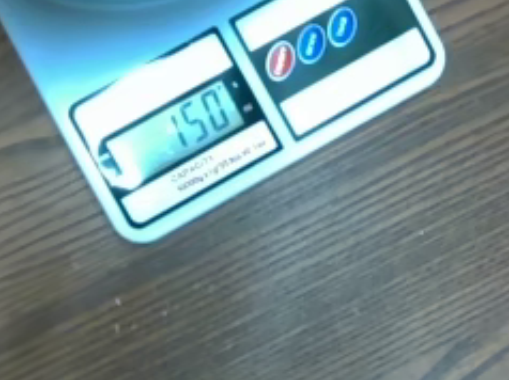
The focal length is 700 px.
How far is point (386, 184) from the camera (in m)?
0.29
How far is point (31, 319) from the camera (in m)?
0.28
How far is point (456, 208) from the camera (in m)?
0.29
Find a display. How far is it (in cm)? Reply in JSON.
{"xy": [197, 118], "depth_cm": 27.6}
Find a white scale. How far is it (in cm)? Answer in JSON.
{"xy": [208, 73], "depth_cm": 27.6}
